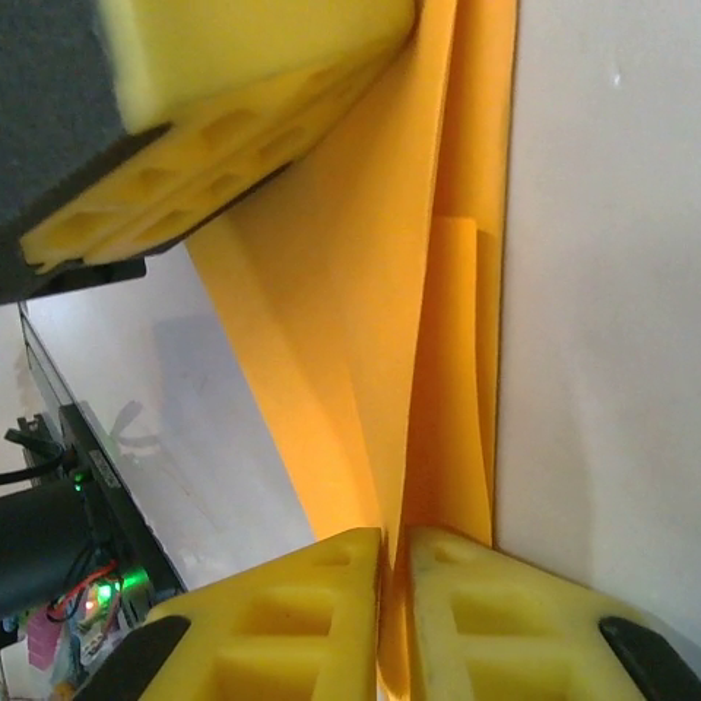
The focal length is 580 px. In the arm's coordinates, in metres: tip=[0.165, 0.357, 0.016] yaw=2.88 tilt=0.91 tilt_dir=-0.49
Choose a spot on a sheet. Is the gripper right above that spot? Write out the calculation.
Sheet: pixel (361, 322)
Going straight down, the gripper lands at: (395, 555)
Error right in the picture ≈ -0.014 m
Error up in the picture ≈ 0.037 m
Picture right, in the arm's axes = (cos(yaw), sin(yaw)) = (cos(2.88), sin(2.88)) = (-0.966, 0.259)
Picture up, in the arm's axes = (-sin(yaw), cos(yaw)) = (-0.259, -0.966)
Move = error right × picture right + error up × picture up = -0.014 × (-0.966, 0.259) + 0.037 × (-0.259, -0.966) = (0.004, -0.039) m
Goal = tip + move = (0.165, 0.357) + (0.004, -0.039) = (0.169, 0.318) m
Distance to move = √(0.004² + (-0.039)²) = 0.039 m
Lined up (within 0.02 m)? 0.039 ≥ 0.02, so no
